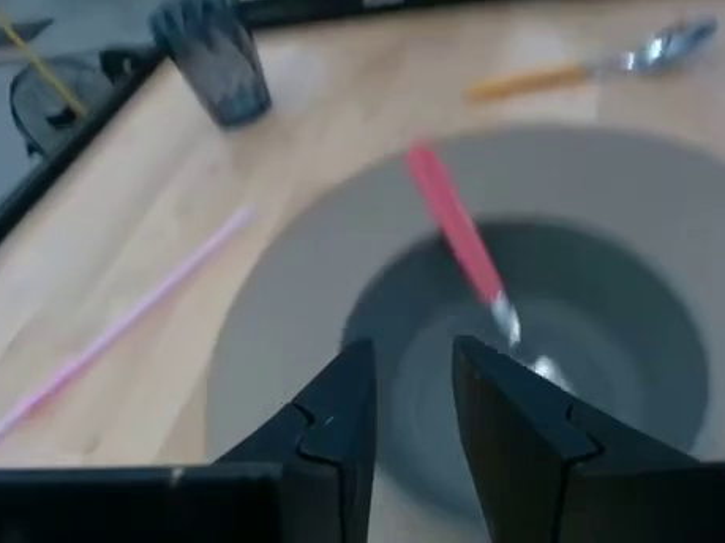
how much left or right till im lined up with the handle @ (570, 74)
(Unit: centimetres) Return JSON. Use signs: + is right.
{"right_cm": 16.5}
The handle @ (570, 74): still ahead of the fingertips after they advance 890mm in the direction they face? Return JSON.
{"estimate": false}
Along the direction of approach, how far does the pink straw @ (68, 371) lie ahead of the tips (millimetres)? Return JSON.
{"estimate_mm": 222}
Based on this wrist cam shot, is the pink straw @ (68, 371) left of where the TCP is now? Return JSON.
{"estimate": true}
